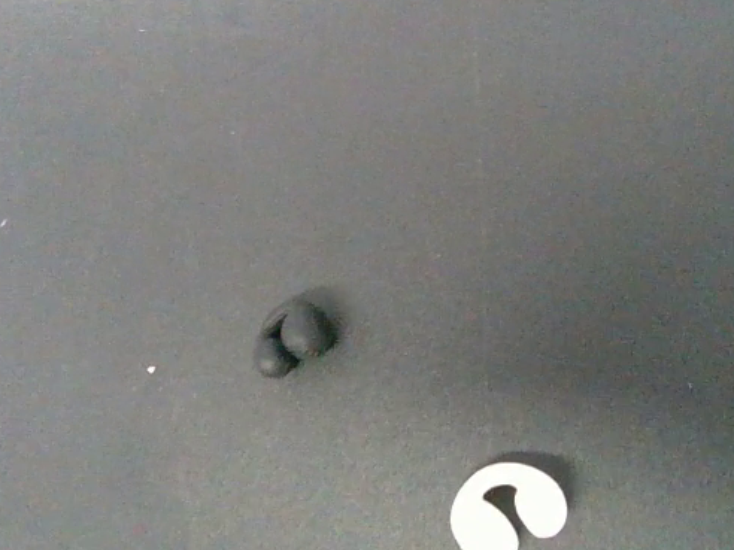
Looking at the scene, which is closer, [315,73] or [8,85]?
[315,73]

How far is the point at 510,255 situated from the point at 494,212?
0.047 ft

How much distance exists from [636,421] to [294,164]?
0.445ft

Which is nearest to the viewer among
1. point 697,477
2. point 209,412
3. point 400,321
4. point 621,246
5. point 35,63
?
point 697,477

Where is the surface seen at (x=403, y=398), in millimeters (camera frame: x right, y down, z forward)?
(11, 36, 187)

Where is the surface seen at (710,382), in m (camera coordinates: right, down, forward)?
(0.083, 0.026, 0.156)

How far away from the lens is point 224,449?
0.207 m

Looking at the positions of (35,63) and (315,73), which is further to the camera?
(35,63)

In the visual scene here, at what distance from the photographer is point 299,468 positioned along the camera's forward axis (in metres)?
0.195

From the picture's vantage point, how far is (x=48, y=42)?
0.306 m

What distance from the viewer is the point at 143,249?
245 mm

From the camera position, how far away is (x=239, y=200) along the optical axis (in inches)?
9.11

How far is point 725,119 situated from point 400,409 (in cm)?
11.8

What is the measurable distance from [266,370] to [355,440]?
3.5 cm

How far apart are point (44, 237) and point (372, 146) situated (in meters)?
0.152

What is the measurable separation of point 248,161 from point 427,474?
0.127m

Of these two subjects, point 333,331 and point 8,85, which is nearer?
point 333,331

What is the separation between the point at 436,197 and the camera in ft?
0.654

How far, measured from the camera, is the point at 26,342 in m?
0.259

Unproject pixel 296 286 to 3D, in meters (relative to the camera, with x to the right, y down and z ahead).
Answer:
(-0.023, 0.004, 0.212)

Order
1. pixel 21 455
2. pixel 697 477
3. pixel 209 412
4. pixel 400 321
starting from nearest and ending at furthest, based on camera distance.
1. pixel 697 477
2. pixel 400 321
3. pixel 209 412
4. pixel 21 455

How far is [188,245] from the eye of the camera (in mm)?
237

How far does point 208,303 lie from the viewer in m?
0.226
